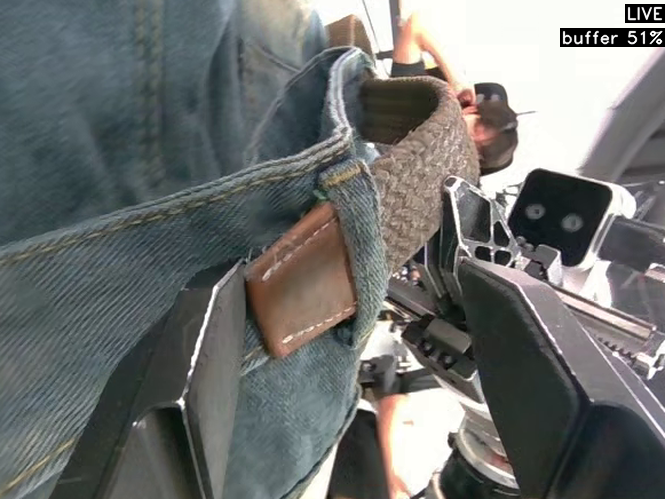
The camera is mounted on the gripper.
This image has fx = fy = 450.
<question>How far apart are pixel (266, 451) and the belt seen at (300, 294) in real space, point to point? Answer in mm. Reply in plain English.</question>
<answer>The estimated distance from the belt seen at (300, 294) to pixel (266, 451) is 48 millimeters.</answer>
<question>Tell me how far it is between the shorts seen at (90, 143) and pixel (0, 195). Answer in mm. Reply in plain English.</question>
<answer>The straight-line distance between the shorts seen at (90, 143) and pixel (0, 195) is 25 millimeters.</answer>
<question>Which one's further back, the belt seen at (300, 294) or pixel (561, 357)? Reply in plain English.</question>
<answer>Between the belt seen at (300, 294) and pixel (561, 357), the greater distance from the camera belongs to the belt seen at (300, 294).</answer>
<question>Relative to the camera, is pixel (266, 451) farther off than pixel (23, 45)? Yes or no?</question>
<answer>Yes</answer>
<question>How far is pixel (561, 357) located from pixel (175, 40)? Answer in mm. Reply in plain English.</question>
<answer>Measured in 3D, the distance from pixel (561, 357) to pixel (175, 40) is 130 millimeters.</answer>
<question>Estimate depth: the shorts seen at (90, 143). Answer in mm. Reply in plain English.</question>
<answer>Seen from the camera, the shorts seen at (90, 143) lies at a depth of 107 millimeters.</answer>
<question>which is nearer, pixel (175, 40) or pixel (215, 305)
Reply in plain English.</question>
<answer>Between pixel (175, 40) and pixel (215, 305), the lens is nearest to pixel (215, 305).</answer>
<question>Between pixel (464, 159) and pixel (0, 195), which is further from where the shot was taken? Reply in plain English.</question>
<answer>Between pixel (0, 195) and pixel (464, 159), the greater distance from the camera belongs to pixel (464, 159).</answer>
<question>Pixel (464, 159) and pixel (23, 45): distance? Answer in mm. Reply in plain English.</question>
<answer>From pixel (464, 159) to pixel (23, 45) it is 115 millimeters.</answer>
